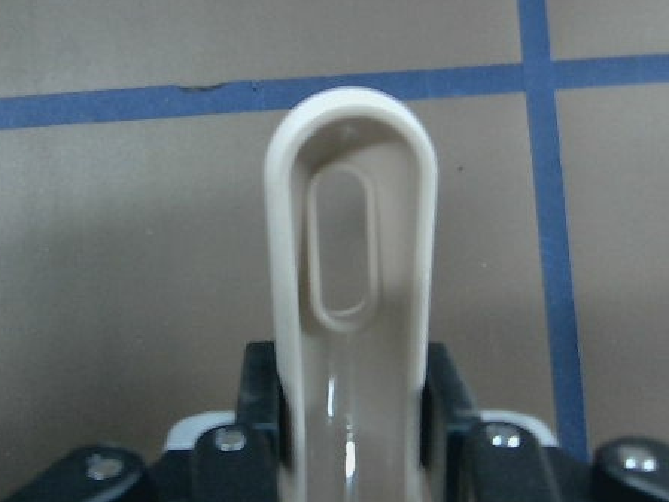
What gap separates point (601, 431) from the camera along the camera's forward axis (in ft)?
0.780

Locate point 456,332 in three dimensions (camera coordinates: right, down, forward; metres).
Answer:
(0.040, 0.026, 0.231)

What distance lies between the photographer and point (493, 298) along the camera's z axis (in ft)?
0.761

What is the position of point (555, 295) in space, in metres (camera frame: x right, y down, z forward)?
(0.072, 0.014, 0.234)

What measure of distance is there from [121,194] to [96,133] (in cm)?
2.1

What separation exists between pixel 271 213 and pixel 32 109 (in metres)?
0.123

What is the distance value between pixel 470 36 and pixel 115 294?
14.2cm

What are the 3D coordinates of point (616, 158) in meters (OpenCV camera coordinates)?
(0.093, -0.031, 0.235)

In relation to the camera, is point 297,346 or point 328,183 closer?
point 297,346

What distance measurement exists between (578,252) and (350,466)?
11.3cm

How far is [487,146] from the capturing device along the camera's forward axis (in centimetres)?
23.0

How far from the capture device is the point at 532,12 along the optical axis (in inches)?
9.05

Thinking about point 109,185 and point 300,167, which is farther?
point 109,185

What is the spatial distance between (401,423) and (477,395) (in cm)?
8.2

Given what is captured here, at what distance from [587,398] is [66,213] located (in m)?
0.179

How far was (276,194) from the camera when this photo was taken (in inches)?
5.12

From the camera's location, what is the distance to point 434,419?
0.451 ft

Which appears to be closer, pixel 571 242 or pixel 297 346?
pixel 297 346

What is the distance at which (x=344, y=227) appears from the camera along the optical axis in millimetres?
226

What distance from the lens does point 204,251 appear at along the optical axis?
0.221 m

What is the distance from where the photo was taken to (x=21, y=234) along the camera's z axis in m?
0.214
